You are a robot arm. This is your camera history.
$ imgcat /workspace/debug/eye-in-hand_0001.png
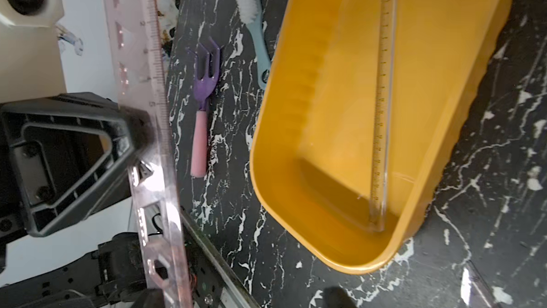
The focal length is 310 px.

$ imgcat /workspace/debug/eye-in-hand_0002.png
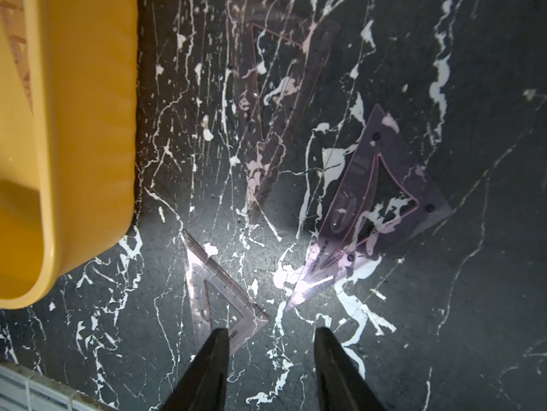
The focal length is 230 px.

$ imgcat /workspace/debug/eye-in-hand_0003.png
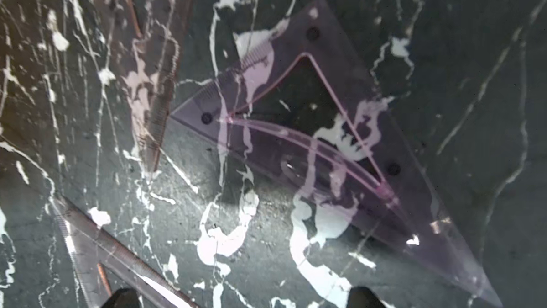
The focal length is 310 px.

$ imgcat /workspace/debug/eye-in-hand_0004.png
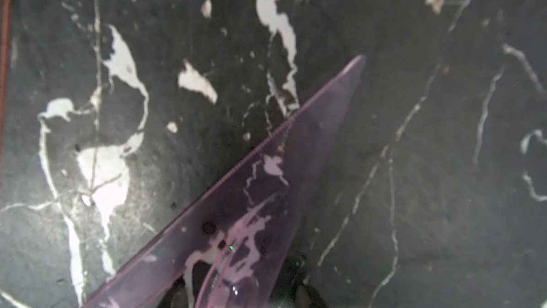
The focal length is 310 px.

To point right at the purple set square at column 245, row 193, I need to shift 0.000 meters to the left and 0.034 meters up.
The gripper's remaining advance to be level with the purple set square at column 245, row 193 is 0.007 meters.
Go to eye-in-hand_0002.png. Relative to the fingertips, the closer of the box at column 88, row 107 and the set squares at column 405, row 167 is the set squares.
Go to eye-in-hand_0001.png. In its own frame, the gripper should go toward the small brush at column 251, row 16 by 0.007 meters to the right and 0.027 meters up.
